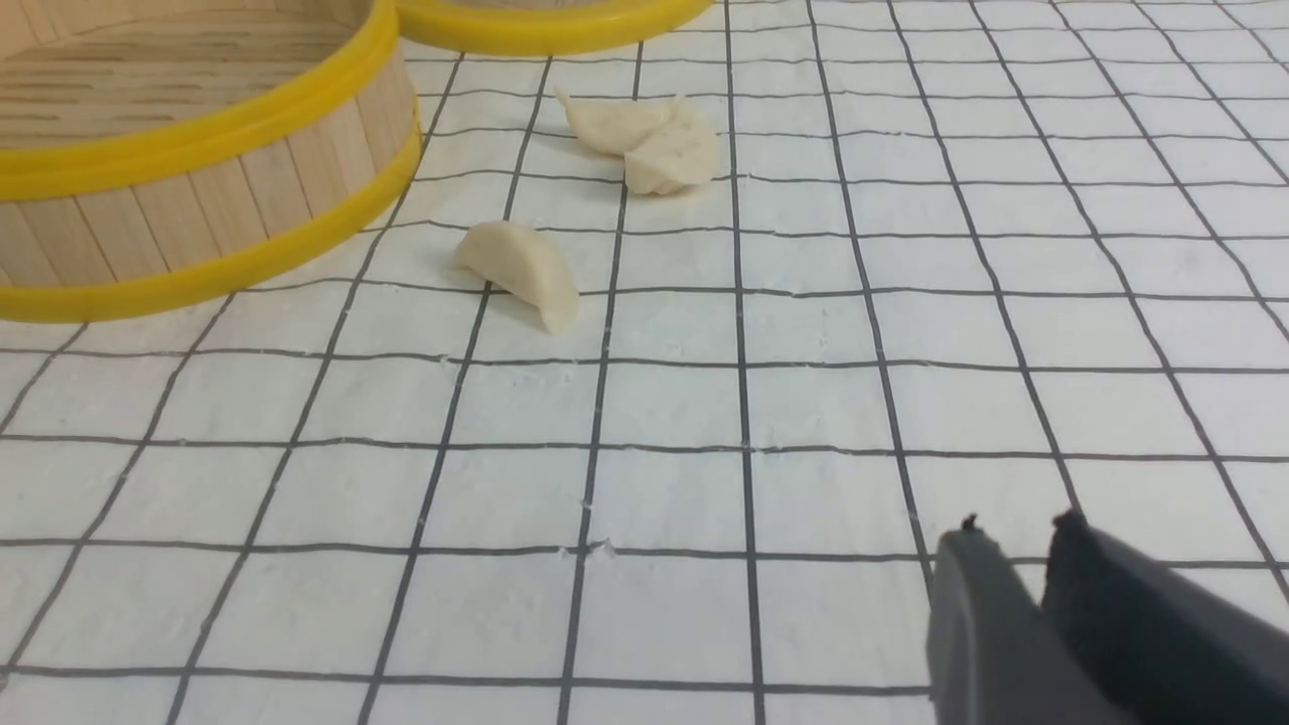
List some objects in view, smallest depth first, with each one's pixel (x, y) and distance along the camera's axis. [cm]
bamboo steamer basket: [156, 155], 31.0 cm
beige dumpling: [519, 259], 33.5 cm
beige dumpling: [682, 153], 39.5 cm
beige dumpling: [614, 128], 41.3 cm

